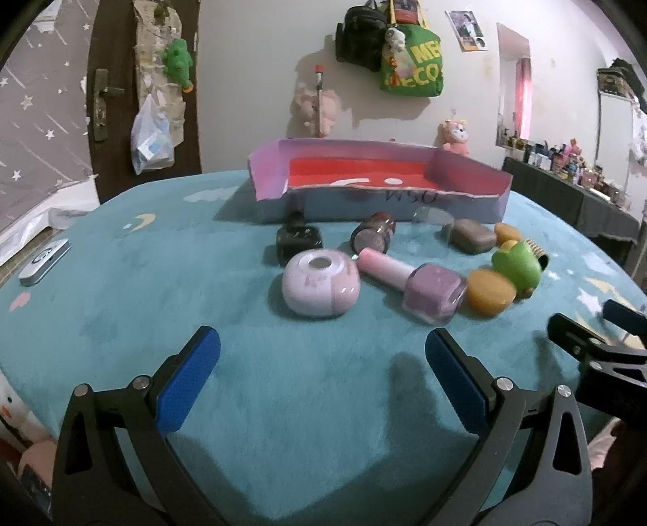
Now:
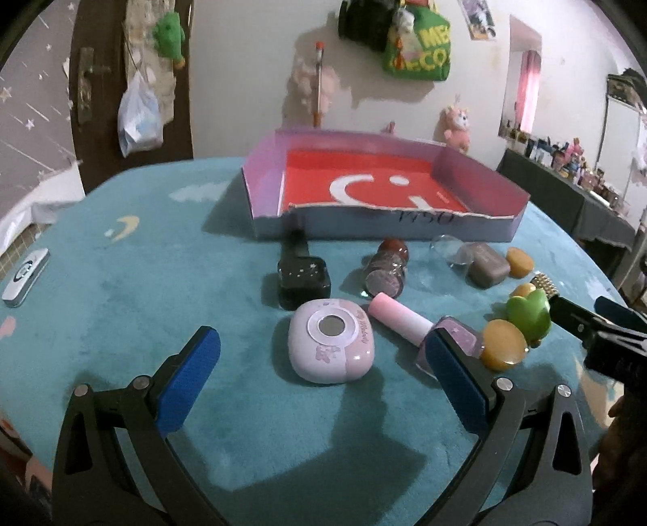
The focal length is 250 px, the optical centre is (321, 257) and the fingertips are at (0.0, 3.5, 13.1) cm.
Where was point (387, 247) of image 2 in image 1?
[375, 216]
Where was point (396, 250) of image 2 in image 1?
[383, 219]
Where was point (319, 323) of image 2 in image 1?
[309, 261]
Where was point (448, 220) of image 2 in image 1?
[432, 199]
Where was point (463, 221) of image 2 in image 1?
[448, 200]
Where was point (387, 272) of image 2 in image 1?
[372, 231]
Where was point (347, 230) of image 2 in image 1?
[343, 212]
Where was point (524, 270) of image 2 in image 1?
[511, 238]
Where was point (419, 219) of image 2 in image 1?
[404, 198]
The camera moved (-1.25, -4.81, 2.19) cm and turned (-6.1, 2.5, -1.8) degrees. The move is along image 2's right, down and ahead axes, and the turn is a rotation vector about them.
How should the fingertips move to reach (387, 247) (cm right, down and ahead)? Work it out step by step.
In image 1: (375, 216)
Lens distortion: small
Without the rotation = (375, 216) rotated by (6.1, -2.5, 1.8) degrees = (366, 190)
Disparity in y = 190 - 247 = -57 px
Pixels from centre = 190 - 257 = -67 px
Depth = (focal length * move down - pixels from centre * move ahead) / disparity = (250 * (-4.81) - (-67) * 2.19) / (-57) = (-1202.5 - (-146.73)) / (-57) = -1055.77 / (-57) = 18.5 cm
Right of the camera = (x - centre x) * depth / focal length = (387 - 321) * 18.5 / 250 = 4.9 cm
Down from the camera = (y - centre y) * depth / focal length = (247 - 257) * 18.5 / 250 = -0.7 cm
Offset = (right, down, depth) - fingertips = (4.9, -0.7, 18.5) - (0.0, 3.5, 13.1) = (4.9, -4.2, 5.4) cm
Would closing now pinch that exact spot? no
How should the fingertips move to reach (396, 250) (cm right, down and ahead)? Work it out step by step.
In image 1: (383, 219)
Lens distortion: small
Without the rotation = (383, 219) rotated by (6.1, -2.5, 1.8) degrees = (374, 194)
Disparity in y = 194 - 250 = -56 px
Pixels from centre = 194 - 257 = -63 px
Depth = (focal length * move down - pixels from centre * move ahead) / disparity = (250 * (-4.81) - (-63) * 2.19) / (-56) = (-1202.5 - (-137.97)) / (-56) = -1064.53 / (-56) = 19.0 cm
Right of the camera: about 5.9 cm
Down from the camera: about -0.6 cm
Offset = (right, down, depth) - fingertips = (5.9, -0.6, 19.0) - (0.0, 3.5, 13.1) = (5.9, -4.1, 5.9) cm
Would closing now pinch that exact spot? no
